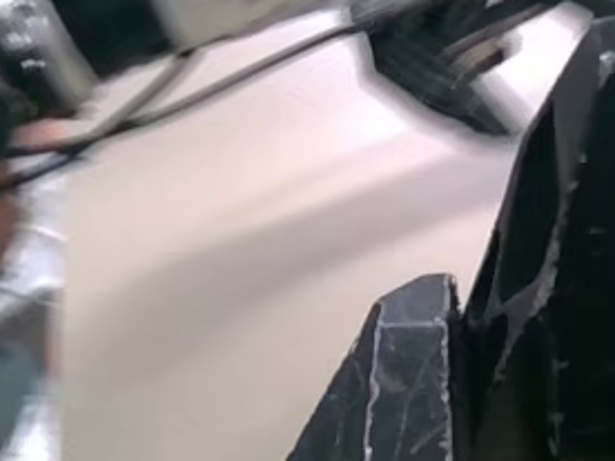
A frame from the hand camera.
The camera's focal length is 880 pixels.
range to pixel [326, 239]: 443 millimeters
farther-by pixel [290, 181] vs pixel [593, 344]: 442 millimeters
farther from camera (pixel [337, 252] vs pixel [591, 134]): pixel [337, 252]
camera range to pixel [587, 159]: 64 millimeters
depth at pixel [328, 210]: 465 millimeters
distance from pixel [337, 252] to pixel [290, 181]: 87 millimeters
